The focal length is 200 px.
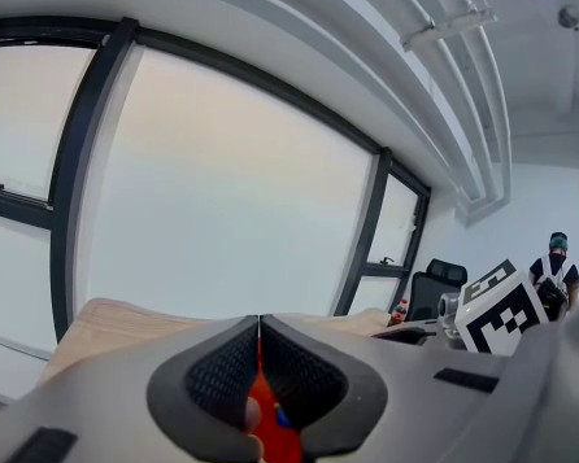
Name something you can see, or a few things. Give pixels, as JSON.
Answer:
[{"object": "red container", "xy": [268, 411]}]

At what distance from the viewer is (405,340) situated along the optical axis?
204 millimetres

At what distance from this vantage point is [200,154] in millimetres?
767

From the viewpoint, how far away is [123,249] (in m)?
0.67

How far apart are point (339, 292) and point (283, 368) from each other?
1448mm

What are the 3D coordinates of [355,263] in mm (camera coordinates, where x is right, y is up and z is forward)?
(469, -232, 1395)

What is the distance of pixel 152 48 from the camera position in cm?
52.6

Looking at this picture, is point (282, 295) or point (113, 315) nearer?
point (113, 315)

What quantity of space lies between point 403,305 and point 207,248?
954mm

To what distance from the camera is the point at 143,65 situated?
0.54 metres

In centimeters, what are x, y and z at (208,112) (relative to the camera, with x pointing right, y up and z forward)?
(-35.1, 54.2, 74.1)

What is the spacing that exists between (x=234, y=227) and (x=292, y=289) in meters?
0.55

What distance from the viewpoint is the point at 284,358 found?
0.285 feet

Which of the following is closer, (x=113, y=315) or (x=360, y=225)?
(x=113, y=315)

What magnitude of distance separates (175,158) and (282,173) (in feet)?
1.74

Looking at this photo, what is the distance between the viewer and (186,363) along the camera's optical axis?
0.191ft

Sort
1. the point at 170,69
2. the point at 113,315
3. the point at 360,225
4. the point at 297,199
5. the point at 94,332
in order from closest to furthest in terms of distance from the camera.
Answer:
1. the point at 94,332
2. the point at 113,315
3. the point at 170,69
4. the point at 297,199
5. the point at 360,225

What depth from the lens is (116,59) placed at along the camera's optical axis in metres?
0.41
